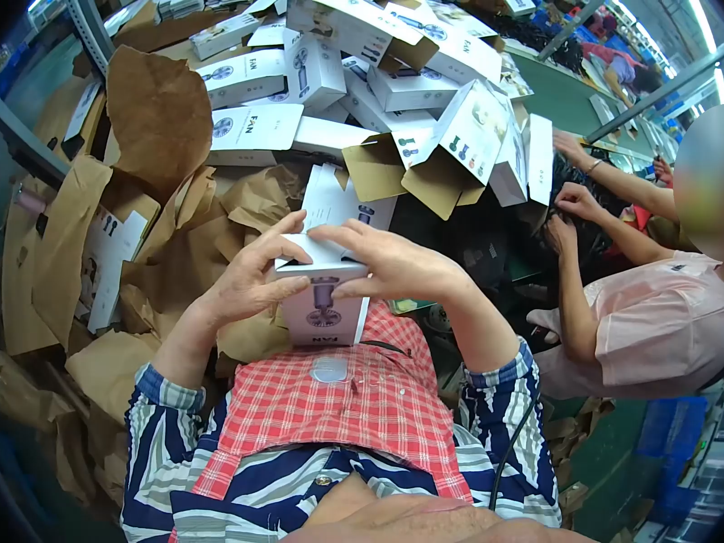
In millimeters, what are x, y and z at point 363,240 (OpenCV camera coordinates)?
(1, -30, 274)

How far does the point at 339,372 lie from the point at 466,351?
0.513 feet

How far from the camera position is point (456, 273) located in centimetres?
26.5

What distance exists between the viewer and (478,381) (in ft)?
1.027

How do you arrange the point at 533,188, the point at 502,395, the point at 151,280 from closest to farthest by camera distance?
the point at 502,395 → the point at 151,280 → the point at 533,188

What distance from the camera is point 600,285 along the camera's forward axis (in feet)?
1.515

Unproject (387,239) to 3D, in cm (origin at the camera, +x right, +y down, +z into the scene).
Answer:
(2.5, -3.1, 27.4)

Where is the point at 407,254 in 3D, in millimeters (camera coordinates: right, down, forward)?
(43, -17, 264)

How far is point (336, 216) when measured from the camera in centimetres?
47.5

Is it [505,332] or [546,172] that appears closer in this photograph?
[505,332]

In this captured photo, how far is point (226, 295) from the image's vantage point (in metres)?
0.262

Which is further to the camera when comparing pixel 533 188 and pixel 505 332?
pixel 533 188

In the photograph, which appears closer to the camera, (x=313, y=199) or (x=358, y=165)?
(x=358, y=165)

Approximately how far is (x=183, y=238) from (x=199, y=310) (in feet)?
0.716

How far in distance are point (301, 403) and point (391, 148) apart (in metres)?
0.395

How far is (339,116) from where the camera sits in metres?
0.486

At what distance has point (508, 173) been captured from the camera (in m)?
0.398

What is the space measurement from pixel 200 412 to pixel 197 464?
0.186 m

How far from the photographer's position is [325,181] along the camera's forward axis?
46.6 centimetres

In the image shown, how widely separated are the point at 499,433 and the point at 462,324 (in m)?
0.130

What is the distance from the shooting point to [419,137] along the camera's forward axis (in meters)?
0.398

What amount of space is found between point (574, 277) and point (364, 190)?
0.441 m

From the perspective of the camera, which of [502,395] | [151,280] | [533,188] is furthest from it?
[533,188]
